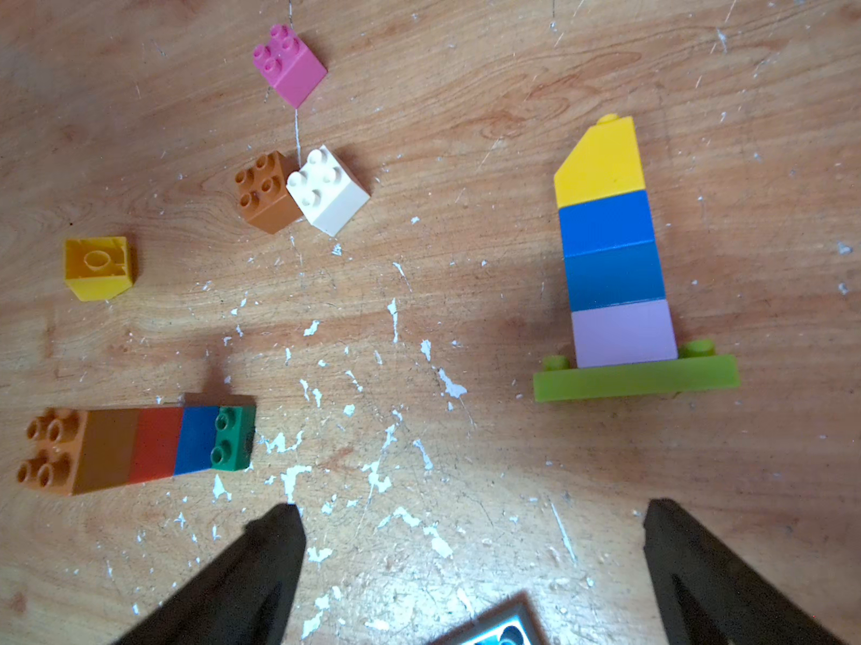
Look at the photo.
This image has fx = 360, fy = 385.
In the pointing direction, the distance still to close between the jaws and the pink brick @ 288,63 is 203 millimeters.
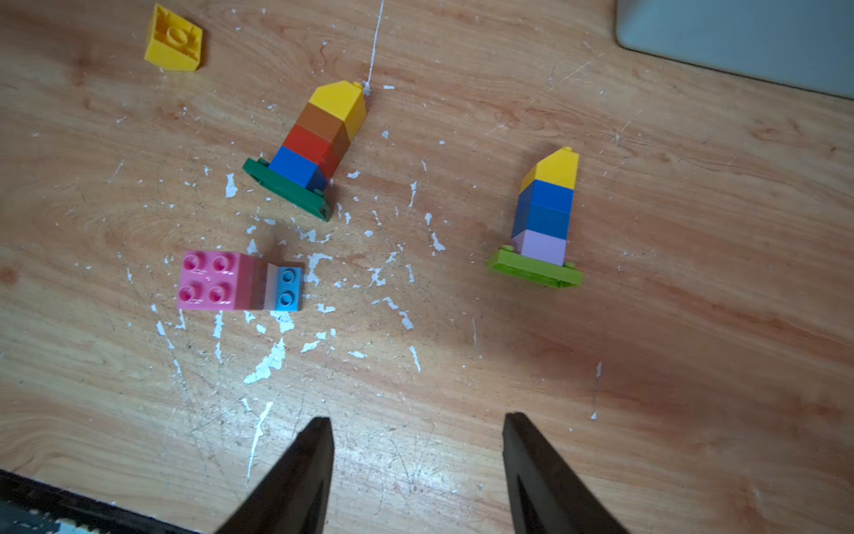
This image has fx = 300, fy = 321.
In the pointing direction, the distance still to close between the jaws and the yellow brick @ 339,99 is 200 millimeters.
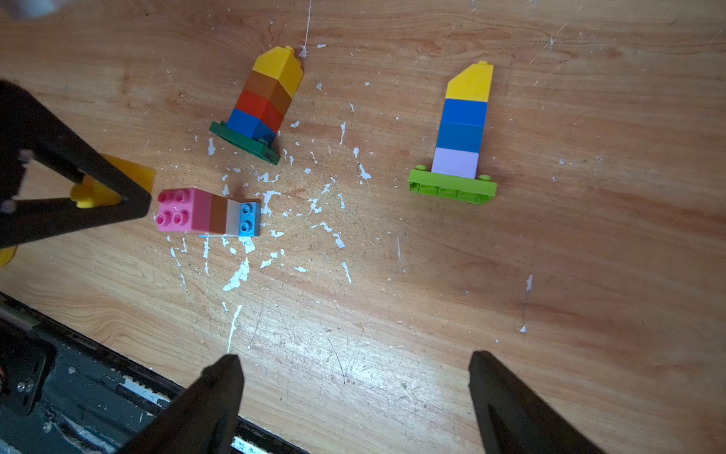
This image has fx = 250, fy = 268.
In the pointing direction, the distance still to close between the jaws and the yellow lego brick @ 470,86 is 163 millimeters.
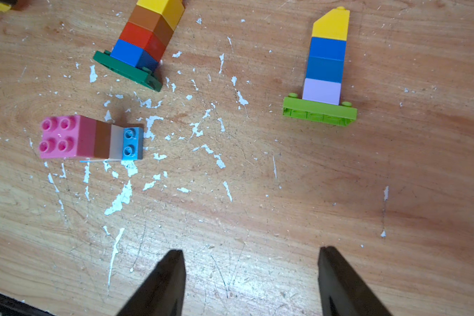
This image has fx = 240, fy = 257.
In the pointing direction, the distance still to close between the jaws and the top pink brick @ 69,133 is 104 millimeters.
